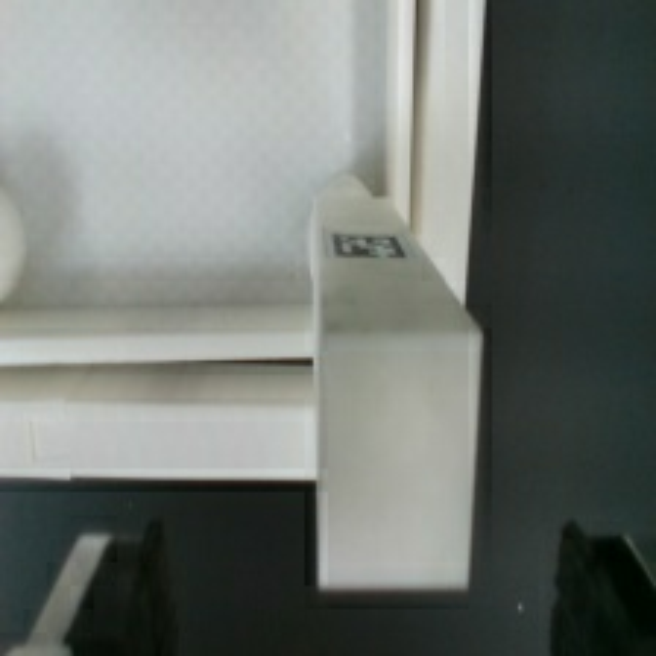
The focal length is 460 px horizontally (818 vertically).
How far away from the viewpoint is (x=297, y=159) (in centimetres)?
21.8

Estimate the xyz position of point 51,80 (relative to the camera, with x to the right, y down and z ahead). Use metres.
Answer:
(-0.125, -0.060, 0.205)

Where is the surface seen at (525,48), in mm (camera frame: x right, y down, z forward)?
(91, -73, 219)

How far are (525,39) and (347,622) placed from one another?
19.5cm

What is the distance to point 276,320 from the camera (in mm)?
214

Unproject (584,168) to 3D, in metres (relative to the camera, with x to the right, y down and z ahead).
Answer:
(0.125, -0.043, 0.230)

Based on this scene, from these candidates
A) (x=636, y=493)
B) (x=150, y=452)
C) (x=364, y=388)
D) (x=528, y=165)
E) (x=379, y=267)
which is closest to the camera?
(x=364, y=388)

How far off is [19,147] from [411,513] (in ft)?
0.68

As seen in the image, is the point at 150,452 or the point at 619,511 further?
the point at 619,511

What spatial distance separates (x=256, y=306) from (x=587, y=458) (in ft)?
0.61

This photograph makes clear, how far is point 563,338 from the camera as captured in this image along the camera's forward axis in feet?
0.80

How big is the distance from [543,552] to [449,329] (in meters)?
0.21

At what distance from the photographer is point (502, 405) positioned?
0.25 meters

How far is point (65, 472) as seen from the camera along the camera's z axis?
206 mm

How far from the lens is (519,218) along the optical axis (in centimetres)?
23.2

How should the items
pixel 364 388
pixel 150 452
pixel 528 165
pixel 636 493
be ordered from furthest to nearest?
pixel 636 493, pixel 528 165, pixel 150 452, pixel 364 388

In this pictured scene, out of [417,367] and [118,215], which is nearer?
[417,367]

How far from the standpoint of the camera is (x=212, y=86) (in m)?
0.21

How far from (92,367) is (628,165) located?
263mm

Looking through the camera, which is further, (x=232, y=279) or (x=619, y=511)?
(x=619, y=511)

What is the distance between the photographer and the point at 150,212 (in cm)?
21.8

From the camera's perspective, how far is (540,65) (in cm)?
22.1

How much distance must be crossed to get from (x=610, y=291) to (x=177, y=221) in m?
0.22
